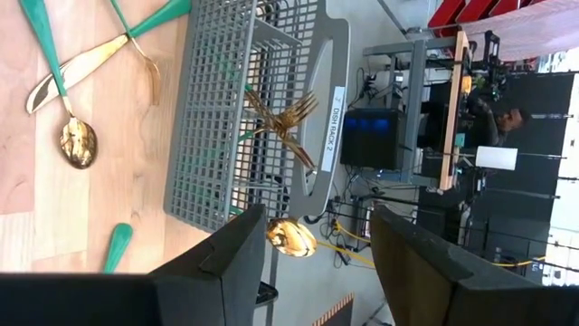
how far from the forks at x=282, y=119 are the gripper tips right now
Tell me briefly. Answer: The forks at x=282, y=119 lies roughly 11.1 inches from the fingertips.
